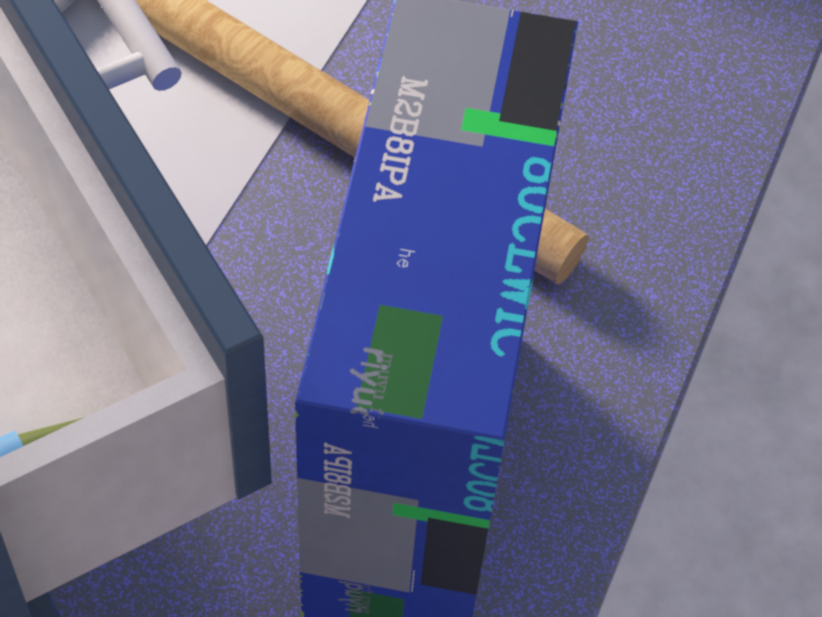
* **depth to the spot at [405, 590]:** 62.6 cm
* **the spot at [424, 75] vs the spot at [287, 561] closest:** The spot at [424, 75]
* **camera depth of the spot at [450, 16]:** 60.1 cm
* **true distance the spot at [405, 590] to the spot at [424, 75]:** 17.4 cm
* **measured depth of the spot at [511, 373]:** 53.2 cm
